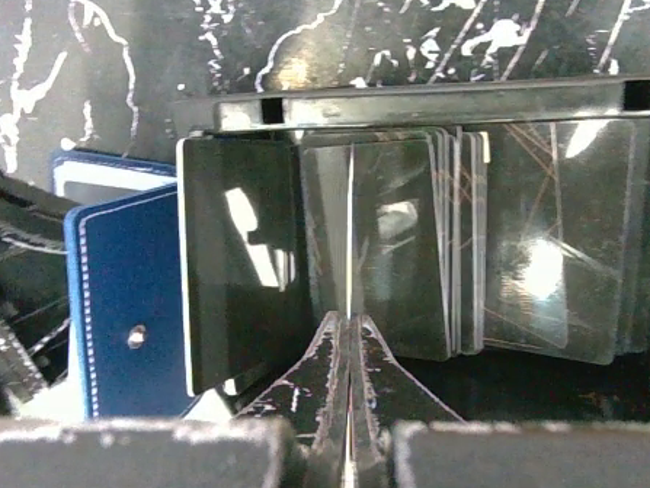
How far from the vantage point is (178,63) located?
23.8cm

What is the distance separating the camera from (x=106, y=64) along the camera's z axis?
0.246 metres

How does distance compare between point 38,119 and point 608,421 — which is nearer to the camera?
point 608,421

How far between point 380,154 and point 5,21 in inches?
6.93

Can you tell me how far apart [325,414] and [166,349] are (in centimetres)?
14.3

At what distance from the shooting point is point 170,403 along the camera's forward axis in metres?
0.216

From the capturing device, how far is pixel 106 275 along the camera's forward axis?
0.616 feet

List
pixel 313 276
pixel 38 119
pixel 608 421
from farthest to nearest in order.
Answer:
1. pixel 38 119
2. pixel 313 276
3. pixel 608 421

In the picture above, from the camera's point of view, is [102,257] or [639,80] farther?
[102,257]

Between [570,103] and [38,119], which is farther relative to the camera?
[38,119]

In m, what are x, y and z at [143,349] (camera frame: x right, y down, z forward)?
(-0.064, 0.037, 0.203)

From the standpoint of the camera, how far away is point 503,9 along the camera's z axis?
199 millimetres

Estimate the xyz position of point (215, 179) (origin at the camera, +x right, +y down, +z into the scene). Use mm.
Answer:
(-34, -20, 183)

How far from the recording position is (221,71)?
9.21 inches

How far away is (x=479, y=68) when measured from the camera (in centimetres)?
20.7

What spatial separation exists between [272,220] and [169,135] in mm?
70

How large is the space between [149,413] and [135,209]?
0.073 m

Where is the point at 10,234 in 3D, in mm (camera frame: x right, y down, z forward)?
(-90, -3, 169)

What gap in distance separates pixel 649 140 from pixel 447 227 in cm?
7.2

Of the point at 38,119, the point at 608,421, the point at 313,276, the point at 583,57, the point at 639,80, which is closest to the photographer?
the point at 639,80

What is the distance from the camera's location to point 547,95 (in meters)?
0.132

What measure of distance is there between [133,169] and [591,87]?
7.60 inches

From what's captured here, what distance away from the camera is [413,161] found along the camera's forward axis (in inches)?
8.03
